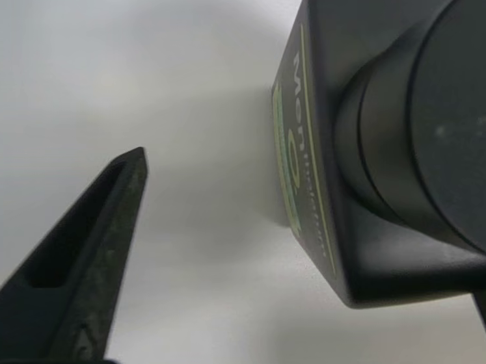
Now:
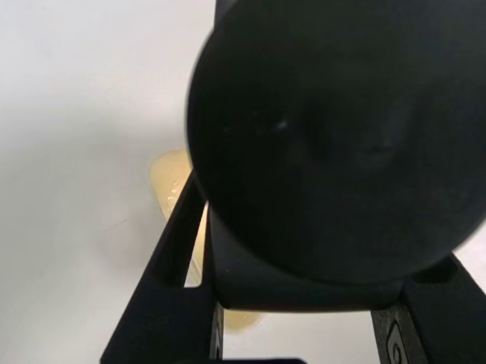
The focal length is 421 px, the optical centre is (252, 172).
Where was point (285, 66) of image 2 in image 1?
moved
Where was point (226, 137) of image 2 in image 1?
moved
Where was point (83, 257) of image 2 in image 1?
out of view
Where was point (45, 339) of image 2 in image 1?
out of view
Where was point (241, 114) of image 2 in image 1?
moved
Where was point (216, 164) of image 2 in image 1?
moved
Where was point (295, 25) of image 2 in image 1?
moved
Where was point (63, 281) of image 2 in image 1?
out of view
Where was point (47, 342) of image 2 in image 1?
out of view
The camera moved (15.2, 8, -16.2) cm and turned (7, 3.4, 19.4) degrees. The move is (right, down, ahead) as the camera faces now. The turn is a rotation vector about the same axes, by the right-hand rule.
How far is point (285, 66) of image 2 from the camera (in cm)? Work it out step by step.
In image 1: it moved, so can't triangulate
Estimated depth ≈ 8.7 cm
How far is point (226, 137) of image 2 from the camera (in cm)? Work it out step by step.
In image 1: it moved, so can't triangulate
Estimated depth ≈ 8.8 cm
